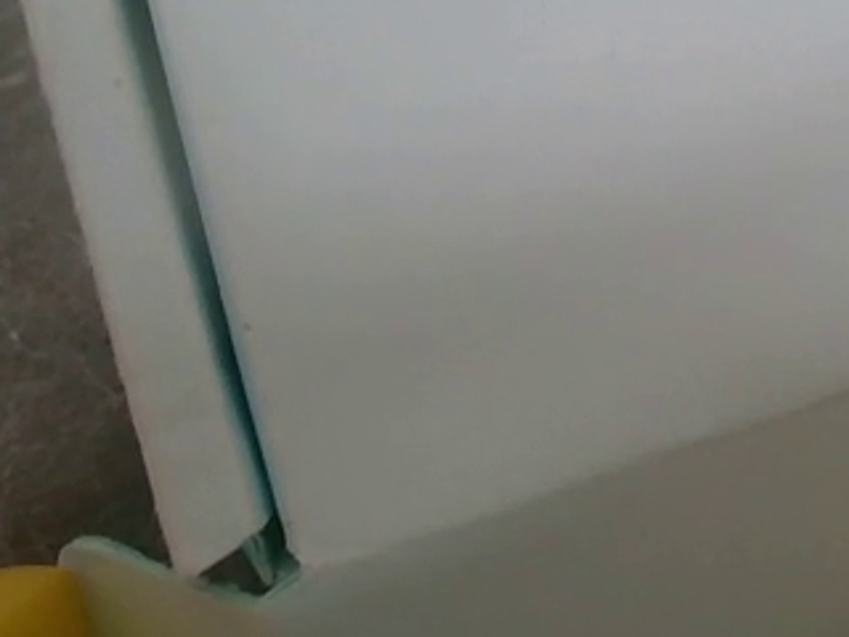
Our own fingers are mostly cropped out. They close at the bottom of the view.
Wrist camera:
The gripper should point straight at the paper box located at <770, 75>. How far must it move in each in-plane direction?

1.9 centimetres to the right, 4.4 centimetres up.

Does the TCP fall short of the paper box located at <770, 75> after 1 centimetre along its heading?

Yes.

